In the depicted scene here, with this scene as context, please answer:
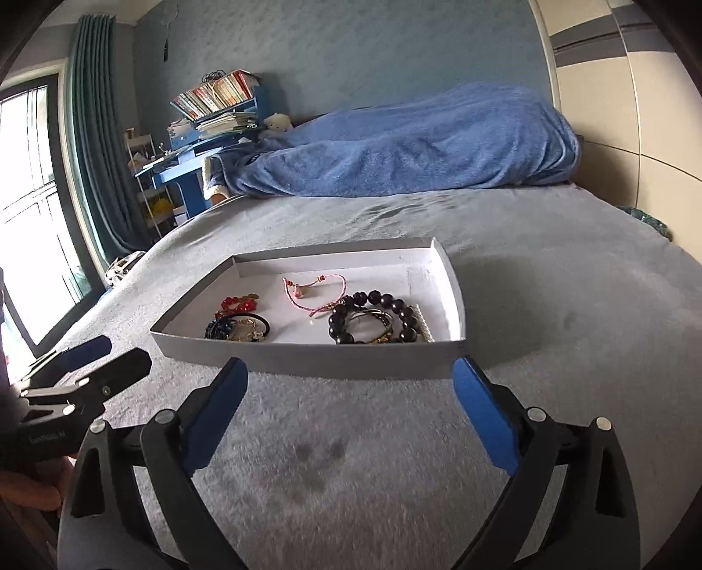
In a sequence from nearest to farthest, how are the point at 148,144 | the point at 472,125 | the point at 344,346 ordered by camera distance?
the point at 344,346
the point at 472,125
the point at 148,144

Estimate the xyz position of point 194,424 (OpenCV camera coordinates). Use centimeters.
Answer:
(-4.8, 4.3, 6.7)

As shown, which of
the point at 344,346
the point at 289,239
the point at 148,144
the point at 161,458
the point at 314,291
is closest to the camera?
the point at 161,458

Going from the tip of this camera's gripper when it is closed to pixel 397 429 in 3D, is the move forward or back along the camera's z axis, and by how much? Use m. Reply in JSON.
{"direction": "forward", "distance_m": 0.023}

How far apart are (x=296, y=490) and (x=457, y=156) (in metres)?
0.878

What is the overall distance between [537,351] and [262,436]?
220 mm

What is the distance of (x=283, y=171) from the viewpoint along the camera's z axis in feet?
2.923

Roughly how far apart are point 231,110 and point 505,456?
185.4cm

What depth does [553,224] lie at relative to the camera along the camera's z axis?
0.395 m

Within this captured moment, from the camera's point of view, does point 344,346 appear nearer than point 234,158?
Yes

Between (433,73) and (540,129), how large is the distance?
1.006 metres

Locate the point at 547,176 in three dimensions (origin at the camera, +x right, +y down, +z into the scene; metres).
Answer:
(0.623, -0.346, 0.618)

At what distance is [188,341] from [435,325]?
22.1 centimetres

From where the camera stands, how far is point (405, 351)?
16.9 centimetres

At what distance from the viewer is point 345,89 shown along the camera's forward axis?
1.316 m

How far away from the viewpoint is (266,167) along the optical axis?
0.897 meters

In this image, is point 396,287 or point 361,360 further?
point 396,287

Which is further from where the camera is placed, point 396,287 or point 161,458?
point 396,287

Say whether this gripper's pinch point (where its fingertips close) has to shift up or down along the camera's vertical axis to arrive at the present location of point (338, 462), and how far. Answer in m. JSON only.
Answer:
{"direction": "down", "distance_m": 0.069}

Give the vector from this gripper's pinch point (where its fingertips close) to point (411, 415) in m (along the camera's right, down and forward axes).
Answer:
(0.041, 0.047, 0.030)

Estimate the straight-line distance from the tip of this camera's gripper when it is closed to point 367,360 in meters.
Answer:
0.052

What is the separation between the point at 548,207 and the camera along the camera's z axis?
483 mm

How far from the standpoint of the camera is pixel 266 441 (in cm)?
15.5

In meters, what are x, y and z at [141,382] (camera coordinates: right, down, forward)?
(-0.219, 0.101, 0.212)

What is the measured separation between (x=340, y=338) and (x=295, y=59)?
1829 mm

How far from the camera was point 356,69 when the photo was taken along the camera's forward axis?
4.056 ft

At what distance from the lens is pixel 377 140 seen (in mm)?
803
